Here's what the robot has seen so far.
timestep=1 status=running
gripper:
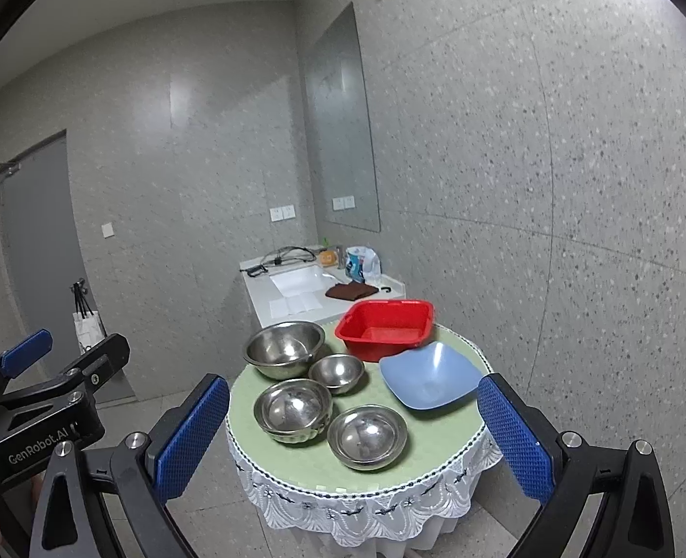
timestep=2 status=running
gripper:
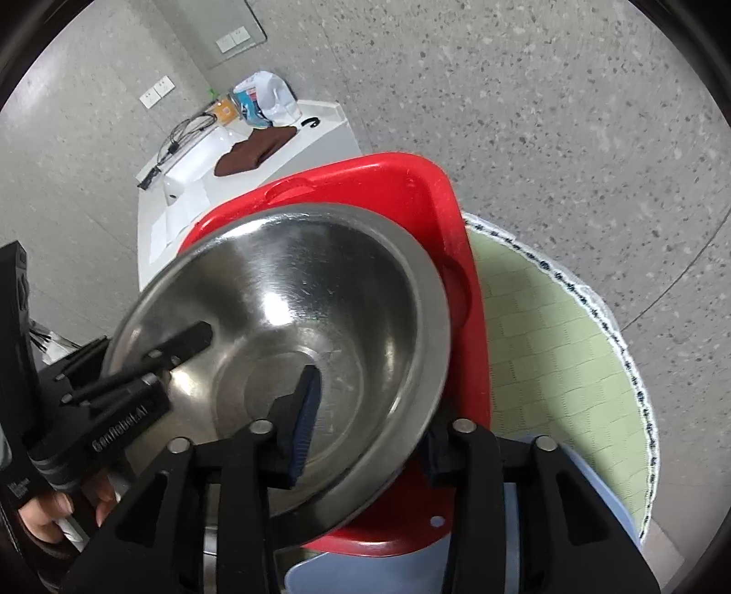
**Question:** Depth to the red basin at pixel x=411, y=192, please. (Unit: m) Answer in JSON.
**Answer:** {"estimate_m": 0.158}

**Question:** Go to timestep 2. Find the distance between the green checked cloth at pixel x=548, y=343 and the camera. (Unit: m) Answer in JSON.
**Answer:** {"estimate_m": 0.156}

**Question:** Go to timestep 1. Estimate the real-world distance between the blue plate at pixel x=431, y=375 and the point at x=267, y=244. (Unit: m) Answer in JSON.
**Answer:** {"estimate_m": 1.678}

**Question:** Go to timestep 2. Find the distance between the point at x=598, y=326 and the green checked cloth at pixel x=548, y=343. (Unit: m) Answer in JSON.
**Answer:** {"estimate_m": 0.043}

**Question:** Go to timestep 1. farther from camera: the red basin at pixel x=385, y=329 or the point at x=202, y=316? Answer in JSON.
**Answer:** {"estimate": "point at x=202, y=316"}

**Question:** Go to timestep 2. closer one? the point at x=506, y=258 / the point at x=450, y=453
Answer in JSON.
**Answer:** {"estimate": "point at x=450, y=453"}

